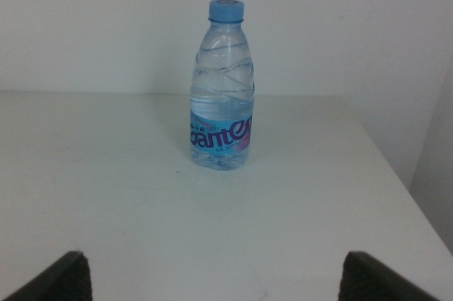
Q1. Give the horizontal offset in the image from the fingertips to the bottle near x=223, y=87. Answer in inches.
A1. right: 0.8 inches

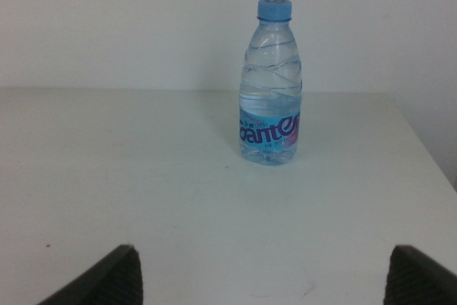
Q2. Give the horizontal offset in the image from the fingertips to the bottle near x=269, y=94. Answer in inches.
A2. right: 0.7 inches

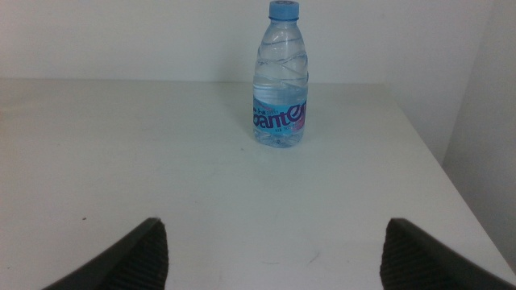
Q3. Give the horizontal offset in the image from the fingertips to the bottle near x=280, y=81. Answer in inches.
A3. right: 0.7 inches

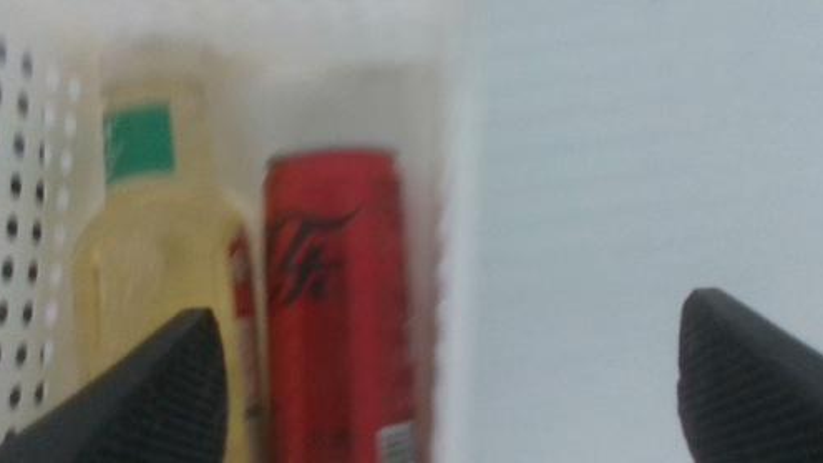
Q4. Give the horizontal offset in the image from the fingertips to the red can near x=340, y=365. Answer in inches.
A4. left: 1.4 inches

